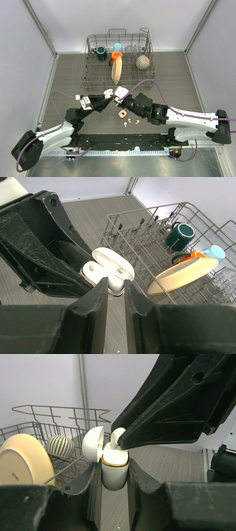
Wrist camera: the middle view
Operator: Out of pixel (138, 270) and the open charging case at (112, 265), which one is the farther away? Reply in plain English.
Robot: Probably pixel (138, 270).
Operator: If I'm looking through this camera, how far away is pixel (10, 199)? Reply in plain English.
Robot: Looks like 13 cm.
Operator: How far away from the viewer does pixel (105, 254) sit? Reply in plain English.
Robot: Maybe 15 cm.
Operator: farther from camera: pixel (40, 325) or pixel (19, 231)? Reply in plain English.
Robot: I'd go with pixel (19, 231).
